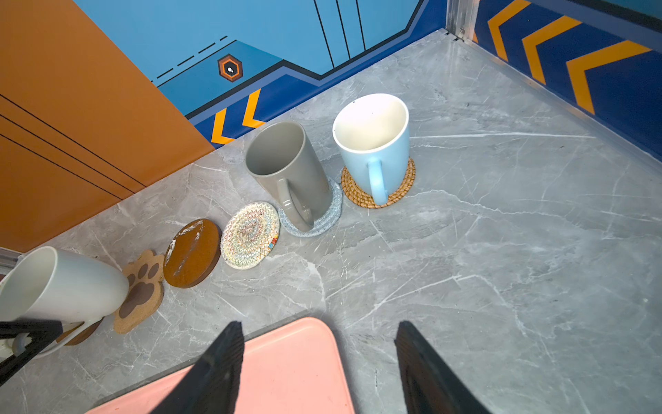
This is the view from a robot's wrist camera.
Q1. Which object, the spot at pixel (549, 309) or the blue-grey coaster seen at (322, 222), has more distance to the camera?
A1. blue-grey coaster seen at (322, 222)

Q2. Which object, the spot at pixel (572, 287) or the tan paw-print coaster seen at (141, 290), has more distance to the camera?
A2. tan paw-print coaster seen at (141, 290)

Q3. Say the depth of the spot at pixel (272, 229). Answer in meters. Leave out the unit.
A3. 0.359

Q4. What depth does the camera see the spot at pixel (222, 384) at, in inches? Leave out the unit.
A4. 3.0

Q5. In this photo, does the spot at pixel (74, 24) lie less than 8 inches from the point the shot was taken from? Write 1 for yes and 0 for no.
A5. 0

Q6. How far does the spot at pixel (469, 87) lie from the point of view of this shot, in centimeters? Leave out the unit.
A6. 37.2

